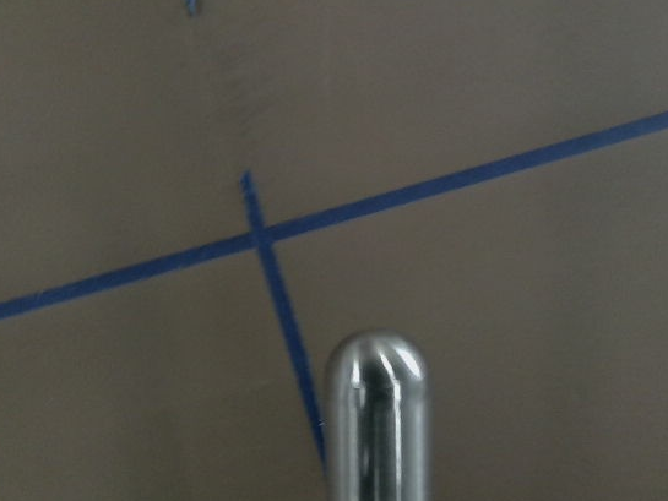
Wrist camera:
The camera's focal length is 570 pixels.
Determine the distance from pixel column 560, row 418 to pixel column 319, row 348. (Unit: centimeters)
~14.0cm.
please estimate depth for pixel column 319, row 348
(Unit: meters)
~0.323m.
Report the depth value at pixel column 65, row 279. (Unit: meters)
~0.334m.
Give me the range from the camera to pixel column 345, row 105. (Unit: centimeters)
~34.6cm.
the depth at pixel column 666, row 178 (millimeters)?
~334mm.
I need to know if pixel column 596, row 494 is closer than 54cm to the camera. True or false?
True.
